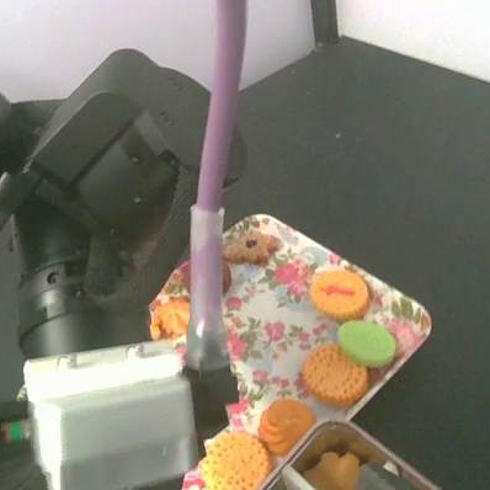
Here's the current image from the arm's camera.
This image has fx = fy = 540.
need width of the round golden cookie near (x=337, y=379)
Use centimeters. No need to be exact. Approximately 5 cm.
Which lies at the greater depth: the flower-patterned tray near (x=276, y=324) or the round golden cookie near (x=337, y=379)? It would be the flower-patterned tray.
